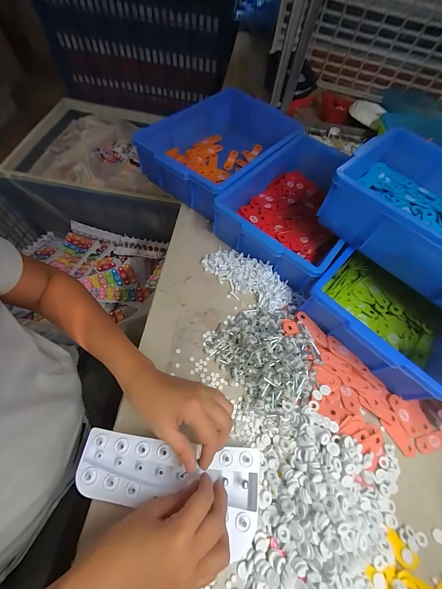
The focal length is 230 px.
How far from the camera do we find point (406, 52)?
872 millimetres

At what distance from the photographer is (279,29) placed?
88.1 cm

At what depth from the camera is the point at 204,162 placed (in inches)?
25.80

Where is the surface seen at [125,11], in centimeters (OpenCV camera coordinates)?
(-35.0, -103.2, 92.7)

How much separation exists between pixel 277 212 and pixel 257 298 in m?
0.227

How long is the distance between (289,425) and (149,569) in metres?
0.231

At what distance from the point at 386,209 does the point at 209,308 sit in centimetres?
32.3

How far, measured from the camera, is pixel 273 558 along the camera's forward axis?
26.9 cm

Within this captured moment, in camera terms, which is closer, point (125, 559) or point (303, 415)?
point (125, 559)

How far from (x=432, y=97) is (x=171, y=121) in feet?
3.528

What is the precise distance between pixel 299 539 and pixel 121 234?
1.171m

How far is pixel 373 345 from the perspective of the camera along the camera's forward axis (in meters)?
0.348

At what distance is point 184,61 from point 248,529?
4.849 ft

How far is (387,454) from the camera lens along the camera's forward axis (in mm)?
352

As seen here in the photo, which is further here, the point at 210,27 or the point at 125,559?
the point at 210,27

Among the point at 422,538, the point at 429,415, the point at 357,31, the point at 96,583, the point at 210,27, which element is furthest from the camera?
the point at 210,27

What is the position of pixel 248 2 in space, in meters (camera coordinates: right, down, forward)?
(0.117, -1.248, 1.088)

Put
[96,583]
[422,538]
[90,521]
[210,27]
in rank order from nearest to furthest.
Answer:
[96,583] < [90,521] < [422,538] < [210,27]

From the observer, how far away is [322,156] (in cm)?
60.5

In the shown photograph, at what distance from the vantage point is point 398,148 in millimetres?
454

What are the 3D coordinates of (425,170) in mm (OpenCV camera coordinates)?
(394, -237, 466)

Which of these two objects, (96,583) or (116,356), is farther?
(116,356)

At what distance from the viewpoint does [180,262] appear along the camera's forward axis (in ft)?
1.623
